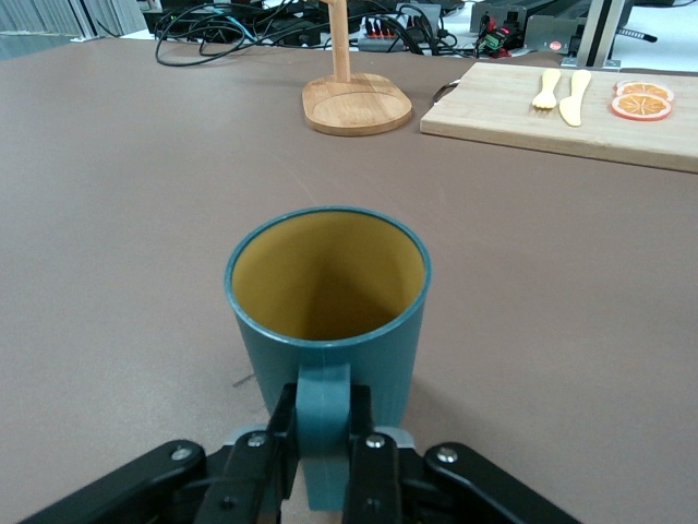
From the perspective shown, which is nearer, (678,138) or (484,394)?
(484,394)

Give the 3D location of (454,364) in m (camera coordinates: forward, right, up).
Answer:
(0.246, 0.059, -0.057)

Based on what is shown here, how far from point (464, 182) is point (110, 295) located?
0.317 m

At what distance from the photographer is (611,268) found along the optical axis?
0.300m

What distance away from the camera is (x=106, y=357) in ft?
0.876

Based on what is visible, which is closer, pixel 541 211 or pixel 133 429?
pixel 133 429

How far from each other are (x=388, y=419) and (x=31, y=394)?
0.217m

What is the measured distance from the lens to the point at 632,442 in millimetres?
204

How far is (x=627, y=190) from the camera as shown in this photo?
0.374m

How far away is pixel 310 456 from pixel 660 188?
0.395 meters

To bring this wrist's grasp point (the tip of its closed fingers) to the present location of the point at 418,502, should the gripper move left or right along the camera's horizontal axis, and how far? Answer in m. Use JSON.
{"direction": "right", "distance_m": 0.027}

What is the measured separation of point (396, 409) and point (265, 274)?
86mm

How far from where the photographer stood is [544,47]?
73.1 centimetres

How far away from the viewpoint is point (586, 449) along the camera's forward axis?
0.203 m

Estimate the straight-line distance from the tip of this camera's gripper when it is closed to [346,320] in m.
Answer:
0.074

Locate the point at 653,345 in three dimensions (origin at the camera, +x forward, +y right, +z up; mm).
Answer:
(247, 178, -46)

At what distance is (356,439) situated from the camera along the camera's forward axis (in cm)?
12.5

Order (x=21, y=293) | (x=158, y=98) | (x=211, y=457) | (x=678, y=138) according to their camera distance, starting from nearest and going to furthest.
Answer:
(x=211, y=457) → (x=21, y=293) → (x=678, y=138) → (x=158, y=98)

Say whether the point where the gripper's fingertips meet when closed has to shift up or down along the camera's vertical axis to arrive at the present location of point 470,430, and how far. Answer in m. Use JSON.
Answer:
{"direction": "down", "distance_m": 0.021}

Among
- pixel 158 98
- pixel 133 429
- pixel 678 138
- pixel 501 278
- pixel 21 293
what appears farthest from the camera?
pixel 158 98

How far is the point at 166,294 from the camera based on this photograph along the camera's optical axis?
0.310 meters

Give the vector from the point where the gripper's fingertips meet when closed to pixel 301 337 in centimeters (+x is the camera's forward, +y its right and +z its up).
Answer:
(6.4, -1.7, 2.4)

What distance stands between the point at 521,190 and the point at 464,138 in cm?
11.8

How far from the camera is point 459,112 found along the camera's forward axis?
490mm

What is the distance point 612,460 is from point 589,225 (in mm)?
199

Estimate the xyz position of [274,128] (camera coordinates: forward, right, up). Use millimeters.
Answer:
(538, -100, 176)

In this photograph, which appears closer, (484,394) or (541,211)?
(484,394)
